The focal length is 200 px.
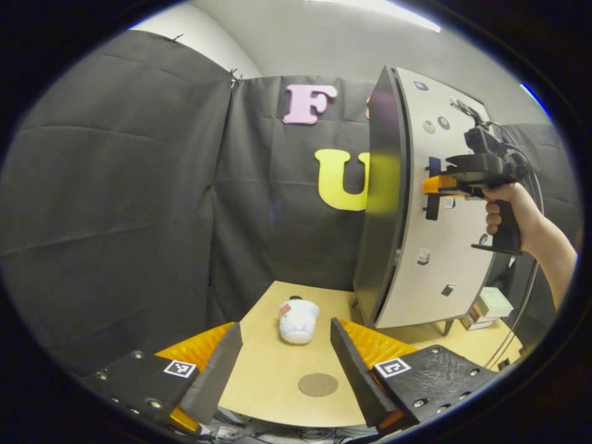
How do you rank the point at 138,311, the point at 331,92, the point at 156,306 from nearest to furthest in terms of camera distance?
the point at 138,311, the point at 156,306, the point at 331,92

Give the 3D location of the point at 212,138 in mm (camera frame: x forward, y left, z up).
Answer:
(915, 447, 522)

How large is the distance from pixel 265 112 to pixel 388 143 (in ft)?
2.59

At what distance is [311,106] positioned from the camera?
0.93 metres

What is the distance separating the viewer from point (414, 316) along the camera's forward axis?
1.478ft

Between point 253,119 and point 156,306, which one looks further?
point 253,119

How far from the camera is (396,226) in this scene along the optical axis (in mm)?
438

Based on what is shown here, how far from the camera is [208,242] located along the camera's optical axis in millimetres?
981

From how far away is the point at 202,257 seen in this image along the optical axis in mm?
945

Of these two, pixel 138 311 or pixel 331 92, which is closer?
pixel 138 311

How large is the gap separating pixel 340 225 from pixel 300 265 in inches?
12.43

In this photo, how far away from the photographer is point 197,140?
820mm

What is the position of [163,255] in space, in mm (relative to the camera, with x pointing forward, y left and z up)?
(709, 580, -165)

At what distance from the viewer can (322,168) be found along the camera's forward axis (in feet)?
3.10

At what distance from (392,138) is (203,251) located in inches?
39.77

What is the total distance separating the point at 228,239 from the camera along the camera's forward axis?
3.394 feet

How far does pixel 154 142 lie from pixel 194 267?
711 mm

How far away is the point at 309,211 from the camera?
0.98 metres

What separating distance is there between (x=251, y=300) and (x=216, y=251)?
1.281ft

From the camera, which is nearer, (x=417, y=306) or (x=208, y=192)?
(x=417, y=306)

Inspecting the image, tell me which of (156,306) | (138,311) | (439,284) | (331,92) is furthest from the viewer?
(331,92)

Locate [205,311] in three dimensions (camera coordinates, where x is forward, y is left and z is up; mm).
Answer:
(948, 525, -593)

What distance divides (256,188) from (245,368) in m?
0.90
